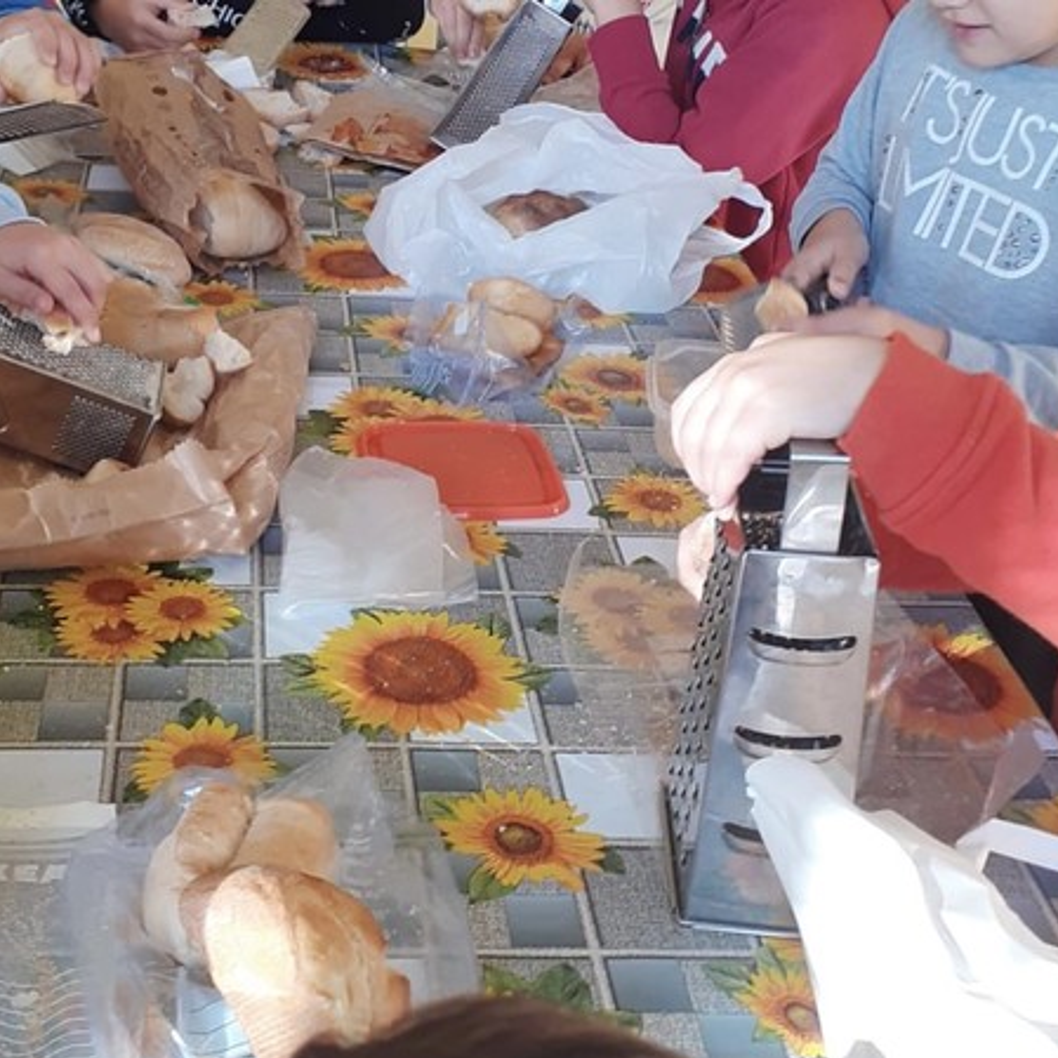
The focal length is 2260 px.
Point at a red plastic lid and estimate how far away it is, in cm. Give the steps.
Pixel: (474, 465)
Endpoints: (361, 432), (569, 498)
Apparent span = sqrt((569 - 361)^2 + (498 - 432)^2) = 218 px
True span: about 12.9 cm
Depth = focal length * true span / apparent span = 2260 * 12.9 / 218 = 133.7 cm
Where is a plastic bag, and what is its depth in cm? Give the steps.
Pixel: (583, 246)
Endpoints: (375, 213), (771, 217)
Apparent span = sqrt((771 - 375)^2 + (217 - 213)^2) = 396 px
True span: about 27.6 cm
Depth = focal length * true span / apparent span = 2260 * 27.6 / 396 = 157.5 cm
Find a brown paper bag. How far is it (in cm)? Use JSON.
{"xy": [135, 500], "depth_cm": 121.1}
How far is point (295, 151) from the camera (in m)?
1.803
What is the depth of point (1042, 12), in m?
1.371
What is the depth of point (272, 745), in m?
1.113
